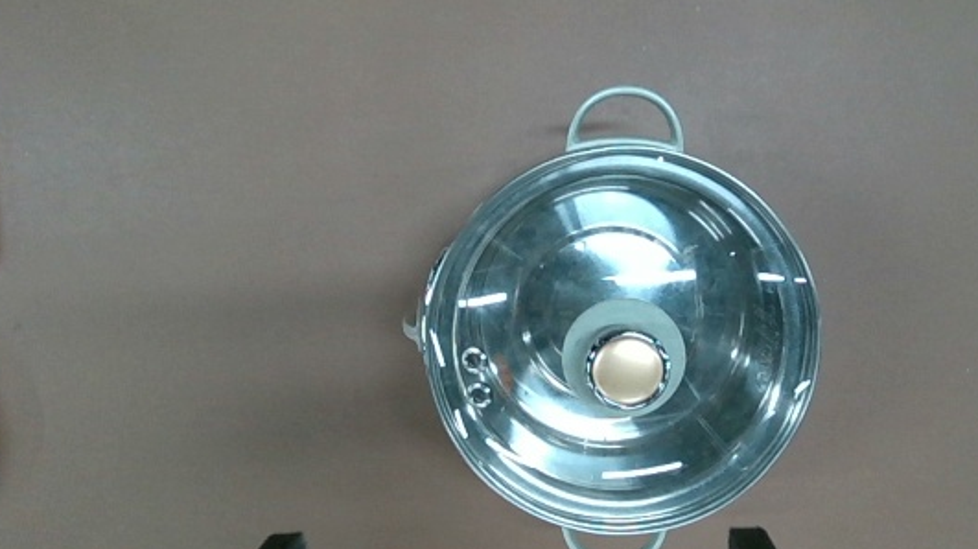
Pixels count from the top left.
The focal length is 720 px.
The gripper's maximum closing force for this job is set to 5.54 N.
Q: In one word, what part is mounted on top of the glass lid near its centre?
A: Knob
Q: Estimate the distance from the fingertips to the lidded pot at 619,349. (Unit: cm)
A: 22.4
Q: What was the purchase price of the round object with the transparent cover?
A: The photo does not show its purchase price.
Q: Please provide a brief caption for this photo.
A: Glass-lidded pot on a brown surface
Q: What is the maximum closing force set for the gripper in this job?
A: 5.54 N
